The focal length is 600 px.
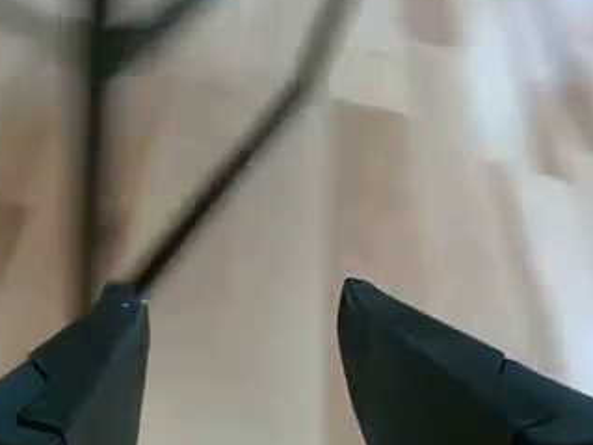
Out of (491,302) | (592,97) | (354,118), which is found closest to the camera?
(491,302)

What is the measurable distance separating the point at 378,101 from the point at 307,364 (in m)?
0.171

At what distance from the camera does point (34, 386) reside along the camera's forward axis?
0.064 meters

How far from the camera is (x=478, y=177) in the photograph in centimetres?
33.3

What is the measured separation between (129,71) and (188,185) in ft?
0.270

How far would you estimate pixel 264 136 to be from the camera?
308 mm

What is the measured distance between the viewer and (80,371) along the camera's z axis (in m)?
0.068

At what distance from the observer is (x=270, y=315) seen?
245mm

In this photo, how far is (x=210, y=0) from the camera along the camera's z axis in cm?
36.6

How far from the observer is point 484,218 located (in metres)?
0.315

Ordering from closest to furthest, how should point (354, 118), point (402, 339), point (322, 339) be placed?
point (402, 339)
point (322, 339)
point (354, 118)

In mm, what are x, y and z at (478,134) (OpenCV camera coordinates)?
(98, -49, 355)

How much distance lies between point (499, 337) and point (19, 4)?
29.8 cm

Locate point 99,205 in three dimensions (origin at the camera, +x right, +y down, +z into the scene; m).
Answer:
(-0.086, -0.007, 0.251)

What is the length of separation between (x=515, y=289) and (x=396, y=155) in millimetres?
86

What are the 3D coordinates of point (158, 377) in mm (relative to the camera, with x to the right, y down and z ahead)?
(-50, 56, 215)

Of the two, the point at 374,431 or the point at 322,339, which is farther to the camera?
the point at 322,339

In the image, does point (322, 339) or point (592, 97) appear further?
point (592, 97)

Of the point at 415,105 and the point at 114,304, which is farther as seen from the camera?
the point at 415,105

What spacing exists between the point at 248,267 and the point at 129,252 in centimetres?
5.1

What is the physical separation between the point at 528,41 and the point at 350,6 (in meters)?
0.122

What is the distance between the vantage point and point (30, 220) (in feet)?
0.776

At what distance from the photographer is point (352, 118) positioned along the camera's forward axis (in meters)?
0.334
